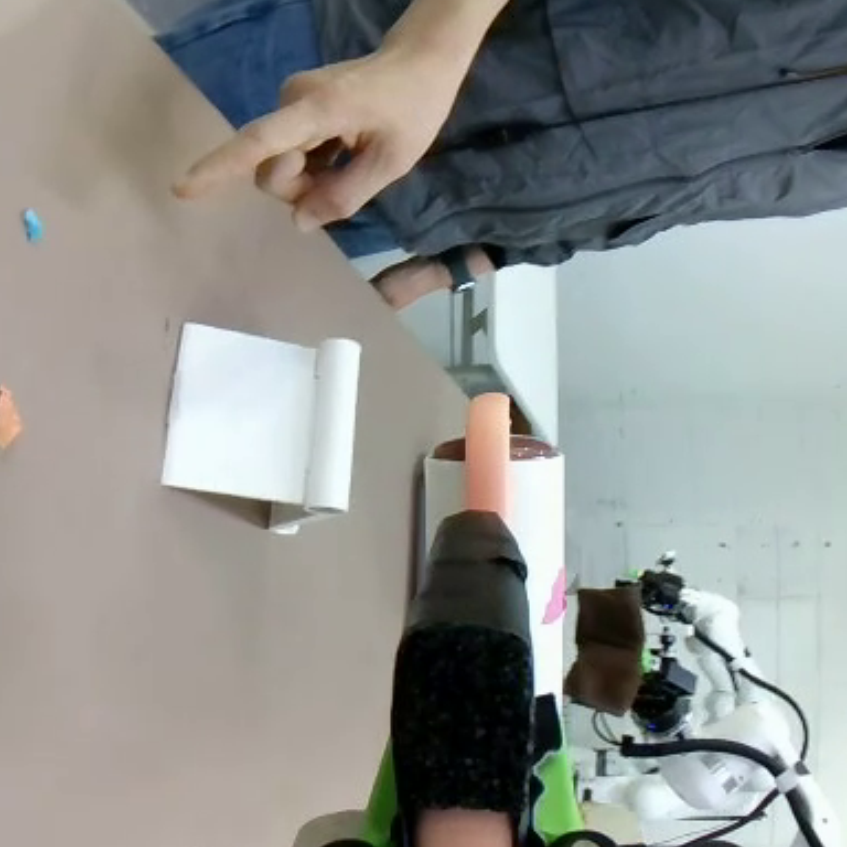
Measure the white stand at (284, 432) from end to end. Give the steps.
Real span ≈ 11.1 cm
Edges: (168, 421), (354, 440)
Apparent span = √((354 - 168)² + (440 - 421)²) = 187 px
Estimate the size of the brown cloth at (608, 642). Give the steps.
Real span ≈ 14.7 cm
Edges: (598, 709), (617, 587)
Apparent span = √((617 - 598)² + (709 - 587)²) = 123 px
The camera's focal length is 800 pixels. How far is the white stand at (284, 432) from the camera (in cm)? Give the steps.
Distance = focal length × real span / apparent span = 800 × 11.1 / 187 = 47.5 cm
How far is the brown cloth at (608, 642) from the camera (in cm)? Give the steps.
Distance = focal length × real span / apparent span = 800 × 14.7 / 123 = 95.6 cm
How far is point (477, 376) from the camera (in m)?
1.50
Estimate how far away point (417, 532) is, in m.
0.86
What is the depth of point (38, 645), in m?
0.35
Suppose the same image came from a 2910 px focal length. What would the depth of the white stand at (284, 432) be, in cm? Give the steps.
Distance = focal length × real span / apparent span = 2910 × 11.1 / 187 = 172.7 cm
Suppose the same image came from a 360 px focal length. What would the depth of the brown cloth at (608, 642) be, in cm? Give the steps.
Distance = focal length × real span / apparent span = 360 × 14.7 / 123 = 43.0 cm
